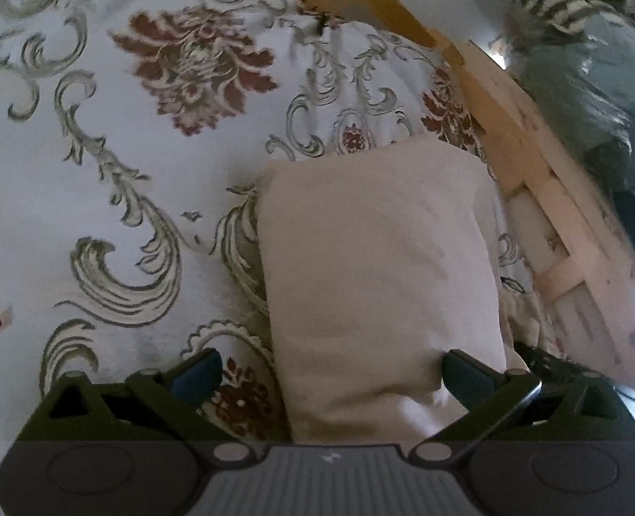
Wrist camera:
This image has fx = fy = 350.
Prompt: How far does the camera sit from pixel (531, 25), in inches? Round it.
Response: 17

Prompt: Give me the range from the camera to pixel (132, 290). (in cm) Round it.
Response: 15

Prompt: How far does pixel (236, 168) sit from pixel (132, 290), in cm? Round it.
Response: 13

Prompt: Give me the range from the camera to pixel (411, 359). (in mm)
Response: 131

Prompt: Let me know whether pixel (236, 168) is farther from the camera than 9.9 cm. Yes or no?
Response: yes

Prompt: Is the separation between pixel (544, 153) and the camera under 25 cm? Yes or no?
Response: no

